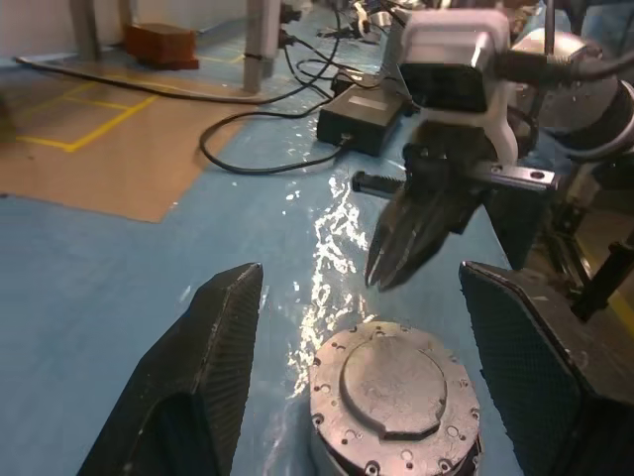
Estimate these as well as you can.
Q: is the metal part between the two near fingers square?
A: no, it's round
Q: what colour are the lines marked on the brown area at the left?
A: yellow
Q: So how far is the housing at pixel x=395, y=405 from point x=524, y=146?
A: From the housing at pixel x=395, y=405 to point x=524, y=146 it is 161 millimeters.
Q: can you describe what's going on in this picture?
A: a gripper with two dark, ridged fingers is positioned around a round metal part on a shiny work surface. another robot arm with its own gripper is reaching in from the upper right. there are cables, a dark box and a reddish-brown block further back.
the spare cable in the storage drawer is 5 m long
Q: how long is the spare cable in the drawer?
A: 5 m
